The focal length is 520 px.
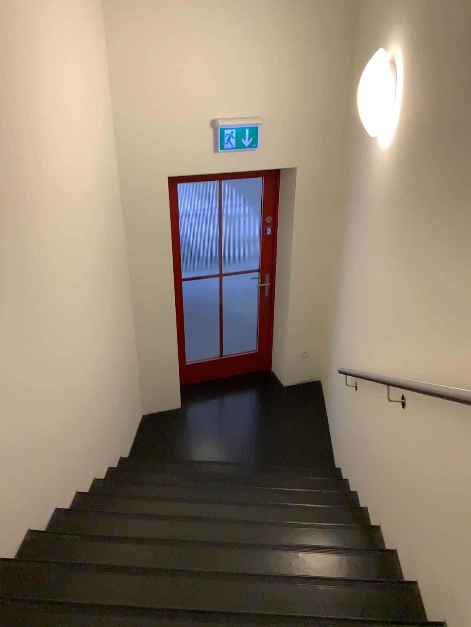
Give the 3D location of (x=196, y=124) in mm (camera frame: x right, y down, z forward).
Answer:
(-273, -1298, 3723)

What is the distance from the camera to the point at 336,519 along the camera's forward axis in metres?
2.78

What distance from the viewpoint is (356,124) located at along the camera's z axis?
3564 millimetres

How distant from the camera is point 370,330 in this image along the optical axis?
286 cm

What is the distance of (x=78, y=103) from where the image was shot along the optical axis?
2.82 m

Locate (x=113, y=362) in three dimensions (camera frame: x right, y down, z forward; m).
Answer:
(-0.85, 0.39, 3.63)

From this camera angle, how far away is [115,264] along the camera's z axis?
3650mm

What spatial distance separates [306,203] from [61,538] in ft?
10.1

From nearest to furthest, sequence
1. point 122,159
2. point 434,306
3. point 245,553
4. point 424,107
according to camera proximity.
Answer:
point 434,306 → point 424,107 → point 245,553 → point 122,159

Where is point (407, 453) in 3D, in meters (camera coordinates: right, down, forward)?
(0.70, 0.60, 2.13)

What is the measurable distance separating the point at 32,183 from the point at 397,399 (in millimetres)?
1842

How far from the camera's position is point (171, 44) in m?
3.43

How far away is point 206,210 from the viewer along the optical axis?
15.8ft

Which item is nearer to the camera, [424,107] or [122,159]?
[424,107]

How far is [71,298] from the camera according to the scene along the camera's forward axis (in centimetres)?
278

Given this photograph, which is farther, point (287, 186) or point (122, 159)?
point (287, 186)

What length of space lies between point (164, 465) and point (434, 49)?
3014 millimetres

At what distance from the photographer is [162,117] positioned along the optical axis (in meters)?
3.62

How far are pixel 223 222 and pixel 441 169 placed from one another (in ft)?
10.6

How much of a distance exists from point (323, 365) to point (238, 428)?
1.06 meters

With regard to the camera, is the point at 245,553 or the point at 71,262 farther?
the point at 71,262

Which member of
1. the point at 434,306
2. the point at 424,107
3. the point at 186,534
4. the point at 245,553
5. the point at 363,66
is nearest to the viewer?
the point at 434,306

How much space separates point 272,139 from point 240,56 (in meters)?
0.63
